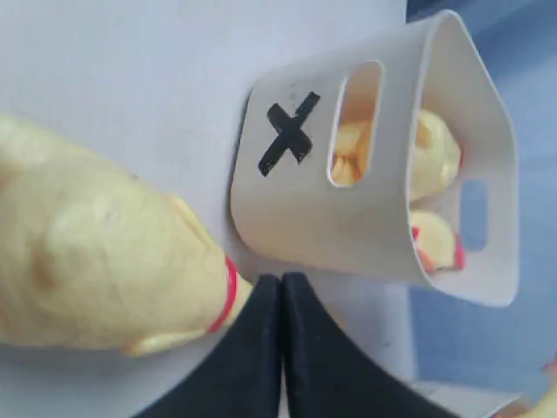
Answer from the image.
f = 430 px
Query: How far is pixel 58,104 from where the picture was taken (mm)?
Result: Roughly 227 mm from the viewpoint.
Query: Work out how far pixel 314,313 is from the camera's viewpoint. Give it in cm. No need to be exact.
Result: About 9 cm from the camera.
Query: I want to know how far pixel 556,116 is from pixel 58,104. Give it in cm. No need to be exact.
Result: approx 65 cm
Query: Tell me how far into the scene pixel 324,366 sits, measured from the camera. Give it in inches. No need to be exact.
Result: About 3 in from the camera.
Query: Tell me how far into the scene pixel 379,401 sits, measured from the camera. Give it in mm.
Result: The camera is 62 mm from pixel 379,401.
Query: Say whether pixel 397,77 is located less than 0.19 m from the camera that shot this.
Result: No
